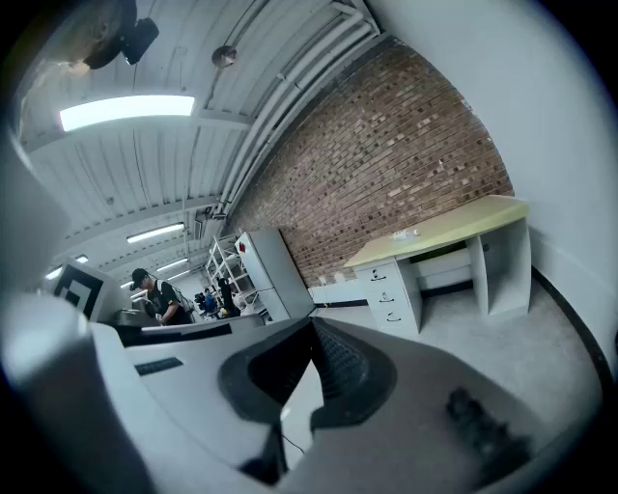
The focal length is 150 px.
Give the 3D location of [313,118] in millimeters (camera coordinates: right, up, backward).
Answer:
(18, 1526, -1398)

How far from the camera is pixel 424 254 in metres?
1.111

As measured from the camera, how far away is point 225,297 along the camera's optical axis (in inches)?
97.10

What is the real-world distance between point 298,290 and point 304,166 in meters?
1.751

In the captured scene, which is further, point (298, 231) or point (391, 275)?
point (298, 231)

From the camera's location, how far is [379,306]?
104.3 centimetres

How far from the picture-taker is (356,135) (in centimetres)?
121.0

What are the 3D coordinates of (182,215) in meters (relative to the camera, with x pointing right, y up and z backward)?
(-2.876, 0.705, -2.608)

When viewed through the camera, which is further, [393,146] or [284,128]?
[284,128]

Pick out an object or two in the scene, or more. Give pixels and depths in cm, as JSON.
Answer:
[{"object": "drawers", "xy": [385, 294], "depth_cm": 97.9}]

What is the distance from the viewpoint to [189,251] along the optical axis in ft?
13.317

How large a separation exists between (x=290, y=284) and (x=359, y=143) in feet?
6.446

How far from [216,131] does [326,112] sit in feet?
4.846

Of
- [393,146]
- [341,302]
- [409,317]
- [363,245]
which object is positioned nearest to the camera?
[409,317]

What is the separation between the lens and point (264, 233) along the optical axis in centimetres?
208.3

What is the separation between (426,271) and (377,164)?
108.6cm

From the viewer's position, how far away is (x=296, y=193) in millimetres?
1900

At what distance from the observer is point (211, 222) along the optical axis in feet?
10.732
